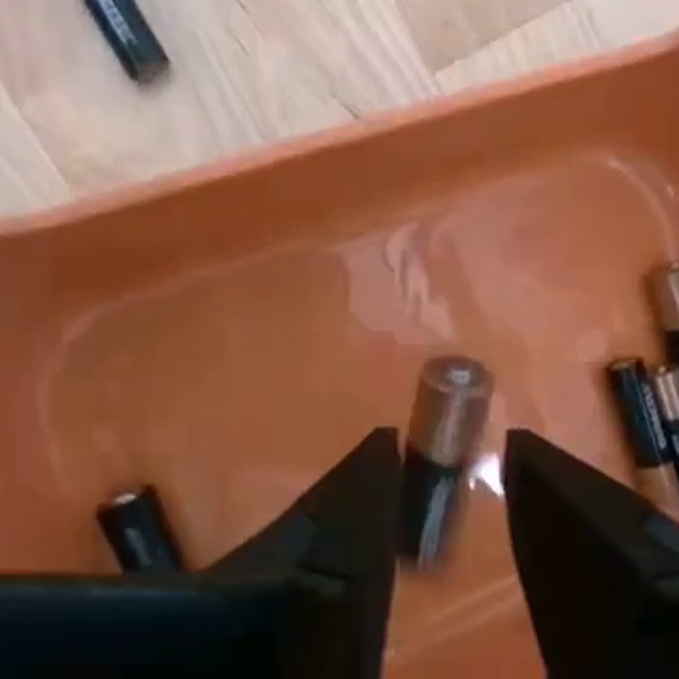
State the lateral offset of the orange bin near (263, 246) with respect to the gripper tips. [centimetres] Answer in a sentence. In the left-right direction, the orange bin near (263, 246) is displaced from the claw by 4.5 cm left.
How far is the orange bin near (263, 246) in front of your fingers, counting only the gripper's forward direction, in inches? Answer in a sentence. The forward offset of the orange bin near (263, 246) from the gripper's fingertips along the approach axis is 2.4 in.
